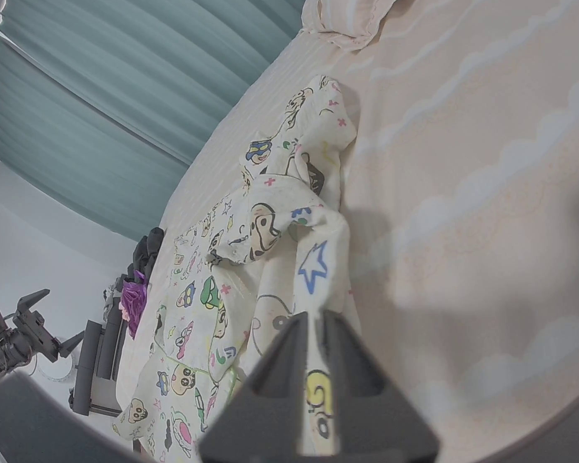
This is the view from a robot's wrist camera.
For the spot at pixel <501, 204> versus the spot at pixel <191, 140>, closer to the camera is the spot at pixel <501, 204>.
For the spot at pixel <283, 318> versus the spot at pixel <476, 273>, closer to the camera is the spot at pixel <476, 273>.
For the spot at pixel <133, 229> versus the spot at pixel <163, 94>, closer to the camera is the spot at pixel <163, 94>.
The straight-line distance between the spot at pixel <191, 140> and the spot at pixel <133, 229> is 156.9 centimetres.
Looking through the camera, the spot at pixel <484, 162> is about 7.6 centimetres away.
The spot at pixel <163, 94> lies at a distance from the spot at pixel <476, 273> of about 178.6 centimetres.
